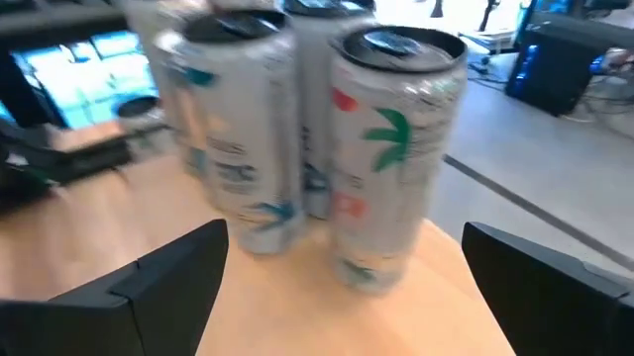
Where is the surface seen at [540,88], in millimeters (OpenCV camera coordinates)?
(1584, -653, 2326)

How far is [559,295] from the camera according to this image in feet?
0.227

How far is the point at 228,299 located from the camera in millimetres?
214

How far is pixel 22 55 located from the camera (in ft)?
2.358

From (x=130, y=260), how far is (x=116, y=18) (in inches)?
26.59

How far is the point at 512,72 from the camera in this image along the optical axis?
247.3 centimetres

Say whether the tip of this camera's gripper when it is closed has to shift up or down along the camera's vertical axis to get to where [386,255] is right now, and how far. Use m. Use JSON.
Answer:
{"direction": "down", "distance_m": 0.028}

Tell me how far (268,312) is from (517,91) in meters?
2.842

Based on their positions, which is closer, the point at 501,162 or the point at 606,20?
the point at 501,162

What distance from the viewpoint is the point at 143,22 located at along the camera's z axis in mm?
211

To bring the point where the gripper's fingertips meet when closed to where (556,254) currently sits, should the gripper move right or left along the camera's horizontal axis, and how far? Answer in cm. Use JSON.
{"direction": "right", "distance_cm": 4.7}

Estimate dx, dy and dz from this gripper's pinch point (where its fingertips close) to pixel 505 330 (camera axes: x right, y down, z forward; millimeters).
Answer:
(39, 23, -23)

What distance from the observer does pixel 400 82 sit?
13.0cm

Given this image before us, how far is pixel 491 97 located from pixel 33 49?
105.32 inches

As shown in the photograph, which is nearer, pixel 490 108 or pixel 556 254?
pixel 556 254

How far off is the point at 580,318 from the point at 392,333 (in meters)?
0.150

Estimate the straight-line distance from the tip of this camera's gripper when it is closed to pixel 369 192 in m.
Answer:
0.057

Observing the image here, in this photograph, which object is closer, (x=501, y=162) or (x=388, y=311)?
(x=388, y=311)

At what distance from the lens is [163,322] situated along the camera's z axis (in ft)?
0.227

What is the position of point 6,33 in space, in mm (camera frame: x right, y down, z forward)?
(-674, -308, 680)

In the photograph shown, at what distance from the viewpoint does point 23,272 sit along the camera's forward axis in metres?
0.393

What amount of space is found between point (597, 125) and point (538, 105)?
38.4 cm

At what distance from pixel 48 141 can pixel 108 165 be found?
12.3cm

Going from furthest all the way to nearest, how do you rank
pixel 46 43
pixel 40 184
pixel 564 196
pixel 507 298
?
pixel 564 196 → pixel 46 43 → pixel 40 184 → pixel 507 298

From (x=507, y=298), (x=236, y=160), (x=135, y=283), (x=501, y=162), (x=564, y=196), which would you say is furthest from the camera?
(x=501, y=162)

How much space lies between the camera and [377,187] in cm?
16.1

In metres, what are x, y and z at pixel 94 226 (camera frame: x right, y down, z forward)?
(-0.322, 0.069, 0.448)
